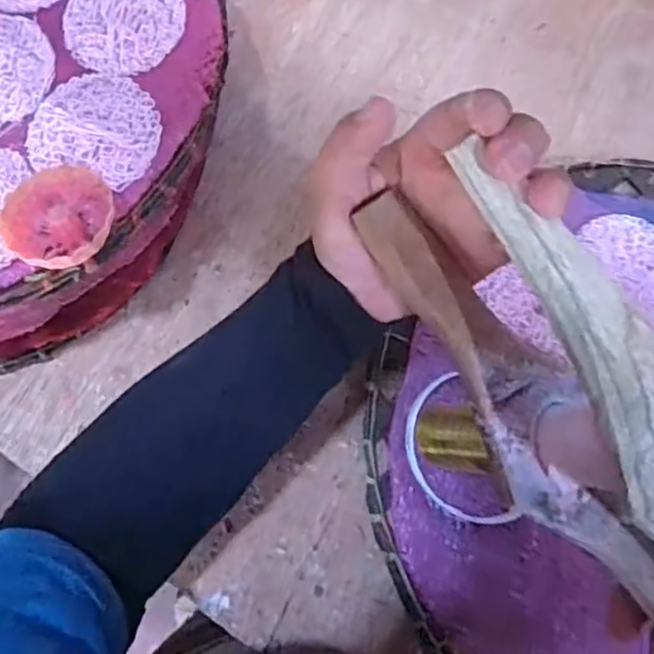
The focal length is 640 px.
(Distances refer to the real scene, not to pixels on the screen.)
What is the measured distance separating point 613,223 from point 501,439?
0.246 metres

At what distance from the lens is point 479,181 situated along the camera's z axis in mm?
240

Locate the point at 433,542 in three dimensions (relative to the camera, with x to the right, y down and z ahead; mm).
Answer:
(61, 121, 432)

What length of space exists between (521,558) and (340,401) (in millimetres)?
138

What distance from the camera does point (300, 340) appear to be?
1.079ft

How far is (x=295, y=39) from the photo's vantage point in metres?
0.491

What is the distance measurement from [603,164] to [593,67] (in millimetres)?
89

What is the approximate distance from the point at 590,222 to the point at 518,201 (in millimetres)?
263

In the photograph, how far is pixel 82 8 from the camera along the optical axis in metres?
0.370

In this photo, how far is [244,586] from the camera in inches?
16.83

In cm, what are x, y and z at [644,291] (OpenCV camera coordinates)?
(21.1, -3.1, 46.3)

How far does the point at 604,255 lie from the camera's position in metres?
0.464

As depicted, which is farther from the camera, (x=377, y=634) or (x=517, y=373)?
(x=377, y=634)

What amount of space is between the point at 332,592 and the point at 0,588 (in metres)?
0.204

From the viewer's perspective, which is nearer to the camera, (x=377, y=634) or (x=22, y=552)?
(x=22, y=552)

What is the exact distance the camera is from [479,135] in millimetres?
235

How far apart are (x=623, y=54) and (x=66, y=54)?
43.1cm

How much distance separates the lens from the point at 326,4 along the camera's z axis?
1.649 ft

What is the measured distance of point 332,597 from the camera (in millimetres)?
432

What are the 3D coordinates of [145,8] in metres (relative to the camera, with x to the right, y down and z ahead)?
(-0.116, -0.205, 0.370)
